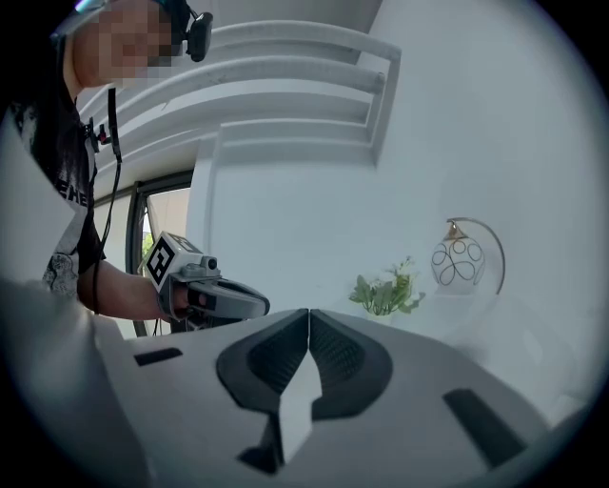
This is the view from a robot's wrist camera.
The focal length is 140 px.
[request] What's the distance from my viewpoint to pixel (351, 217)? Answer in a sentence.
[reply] I'd say 71.2 cm.
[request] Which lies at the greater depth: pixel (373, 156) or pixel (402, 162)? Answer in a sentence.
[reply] Pixel (373, 156) sits farther back.
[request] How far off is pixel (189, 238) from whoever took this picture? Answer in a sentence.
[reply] It's 58.3 cm away.
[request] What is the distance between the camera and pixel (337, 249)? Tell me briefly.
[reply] 68.7 cm, roughly.
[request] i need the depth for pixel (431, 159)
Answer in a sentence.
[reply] It's roughly 38.3 cm from the lens.
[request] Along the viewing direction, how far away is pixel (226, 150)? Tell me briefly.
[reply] Estimated at 68.9 cm.
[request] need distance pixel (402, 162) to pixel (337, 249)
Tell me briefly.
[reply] Best guess: 51.5 cm.
